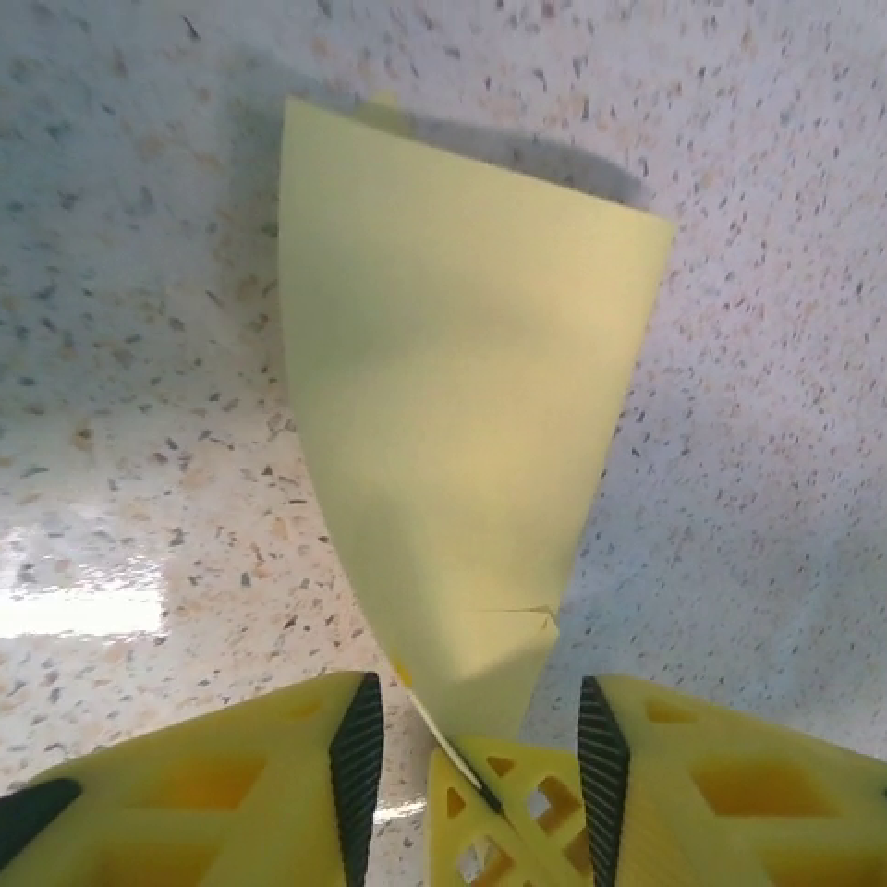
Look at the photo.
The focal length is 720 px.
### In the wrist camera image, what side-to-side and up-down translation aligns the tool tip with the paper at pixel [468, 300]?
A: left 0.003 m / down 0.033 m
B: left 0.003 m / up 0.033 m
B: left 0.003 m / up 0.033 m

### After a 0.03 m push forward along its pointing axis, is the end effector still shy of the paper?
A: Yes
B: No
A: Yes

